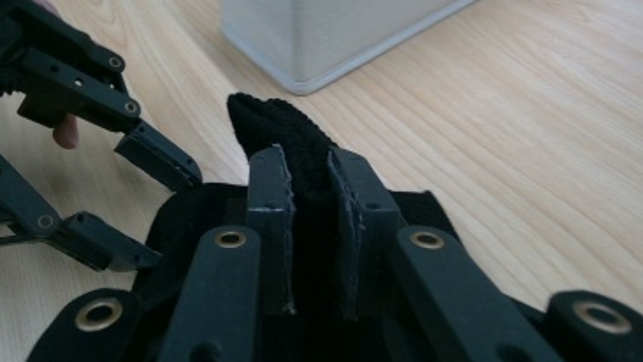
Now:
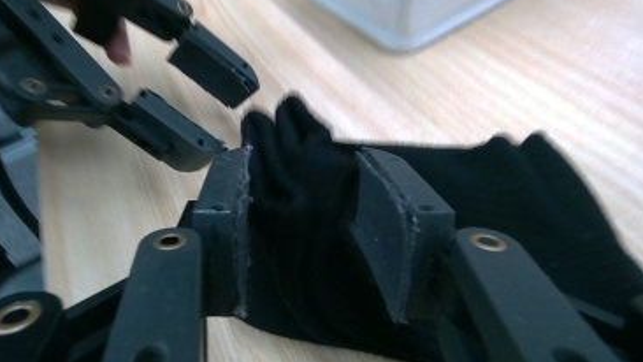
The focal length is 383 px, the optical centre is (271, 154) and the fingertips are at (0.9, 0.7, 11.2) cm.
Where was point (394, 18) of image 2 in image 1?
[290, 66]
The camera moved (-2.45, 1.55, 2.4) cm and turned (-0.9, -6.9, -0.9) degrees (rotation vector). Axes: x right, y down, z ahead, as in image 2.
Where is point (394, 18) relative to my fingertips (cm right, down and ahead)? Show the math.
Match in image 1: (290, 66)
Lens distortion: small
Without the rotation = (290, 66) rotated by (0.9, 6.9, 0.9) degrees = (338, 59)
Disparity in x = 338 - 394 = -56 px
Pixels from centre = 338 - 271 = 67 px
Depth = (focal length * move right - pixels from centre * move ahead) / disparity = (383 * (-2.45) - 67 * 2.4) / (-56) = (-938.35 - 160.8) / (-56) = -1099.15 / (-56) = 19.6 cm
Right of the camera = (x - centre x) * depth / focal length = (394 - 271) * 19.6 / 383 = 6.3 cm
Down from the camera = (y - centre y) * depth / focal length = (18 - 154) * 19.6 / 383 = -7.0 cm
From the fingertips = (right, down, depth) - fingertips = (6.3, -7.0, 19.6) - (0.9, 0.7, 11.2) = (5.4, -7.7, 8.4) cm
Between the fingers? no
